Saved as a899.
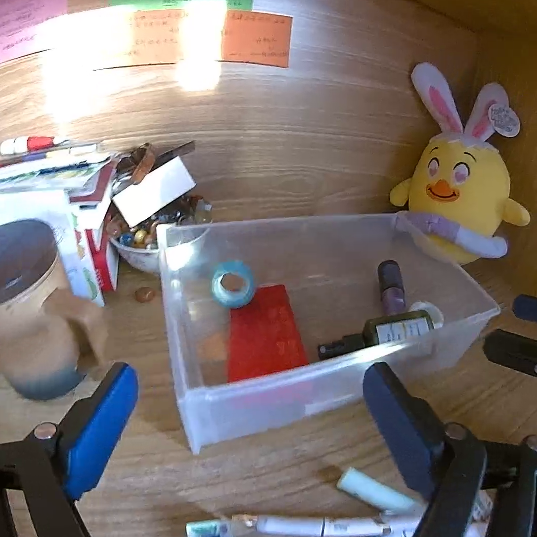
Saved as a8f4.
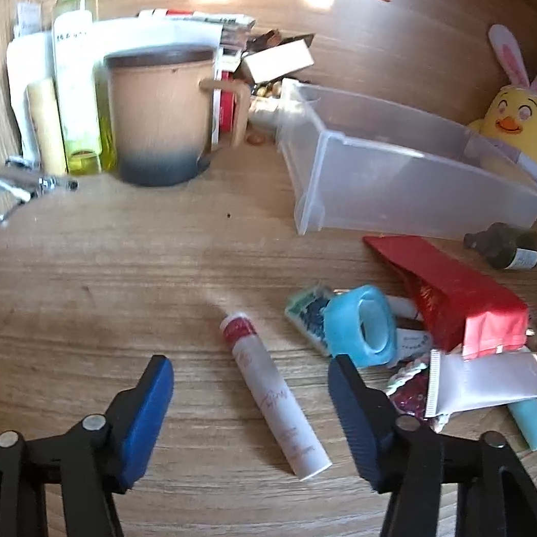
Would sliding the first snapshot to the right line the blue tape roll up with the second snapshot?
Yes.

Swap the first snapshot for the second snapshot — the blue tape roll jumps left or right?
Right.

